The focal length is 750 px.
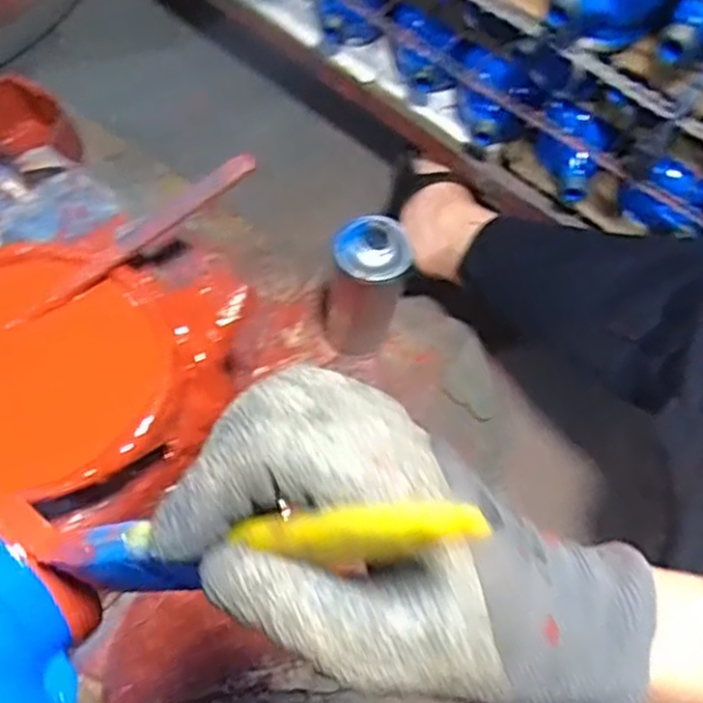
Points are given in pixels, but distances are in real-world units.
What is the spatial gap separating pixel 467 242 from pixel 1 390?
1.347 ft

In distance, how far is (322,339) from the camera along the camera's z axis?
0.774m

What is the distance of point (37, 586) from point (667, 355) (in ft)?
1.312

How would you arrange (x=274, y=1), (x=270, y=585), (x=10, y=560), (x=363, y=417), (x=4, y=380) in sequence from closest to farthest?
1. (x=270, y=585)
2. (x=363, y=417)
3. (x=10, y=560)
4. (x=4, y=380)
5. (x=274, y=1)

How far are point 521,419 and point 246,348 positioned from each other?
0.286 metres

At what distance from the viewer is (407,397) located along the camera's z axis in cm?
77.1

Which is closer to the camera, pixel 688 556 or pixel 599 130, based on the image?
pixel 688 556

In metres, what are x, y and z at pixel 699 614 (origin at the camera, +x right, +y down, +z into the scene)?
(0.117, 0.089, 0.254)

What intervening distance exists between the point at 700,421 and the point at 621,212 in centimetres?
35.0

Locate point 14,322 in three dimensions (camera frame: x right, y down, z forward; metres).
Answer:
(-0.226, -0.020, 0.503)

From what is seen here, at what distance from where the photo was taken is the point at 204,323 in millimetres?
566

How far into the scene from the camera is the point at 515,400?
76.3cm

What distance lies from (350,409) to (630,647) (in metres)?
0.108

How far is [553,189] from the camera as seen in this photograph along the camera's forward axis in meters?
0.750

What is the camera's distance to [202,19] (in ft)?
3.092

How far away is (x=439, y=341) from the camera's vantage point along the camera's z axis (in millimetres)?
771

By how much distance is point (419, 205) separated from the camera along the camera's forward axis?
0.751 metres

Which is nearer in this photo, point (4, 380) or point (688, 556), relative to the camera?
point (688, 556)

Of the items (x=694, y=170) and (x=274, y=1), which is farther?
(x=274, y=1)

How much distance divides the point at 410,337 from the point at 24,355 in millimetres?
394

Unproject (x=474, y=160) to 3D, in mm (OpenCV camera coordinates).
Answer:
(123, -190, 748)

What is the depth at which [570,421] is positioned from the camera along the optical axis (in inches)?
29.11

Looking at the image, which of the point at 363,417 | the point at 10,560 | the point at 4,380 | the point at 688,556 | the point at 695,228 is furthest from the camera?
the point at 695,228
